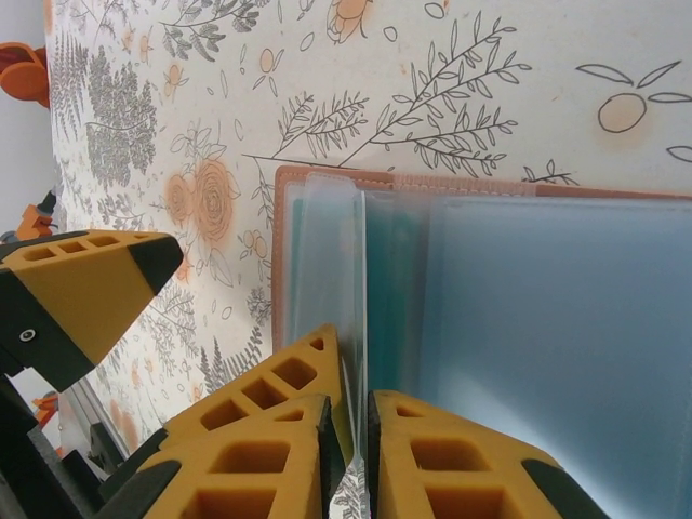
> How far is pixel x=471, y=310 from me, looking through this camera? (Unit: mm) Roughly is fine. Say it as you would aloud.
One hundred sixteen millimetres
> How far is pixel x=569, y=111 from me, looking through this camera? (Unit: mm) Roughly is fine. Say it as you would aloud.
Ninety-five millimetres
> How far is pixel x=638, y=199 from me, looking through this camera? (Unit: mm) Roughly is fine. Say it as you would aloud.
Eighty-seven millimetres
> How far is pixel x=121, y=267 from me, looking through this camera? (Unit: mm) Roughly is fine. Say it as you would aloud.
One hundred seventy-eight millimetres
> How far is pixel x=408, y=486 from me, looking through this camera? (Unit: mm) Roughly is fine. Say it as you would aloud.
Fifty-eight millimetres
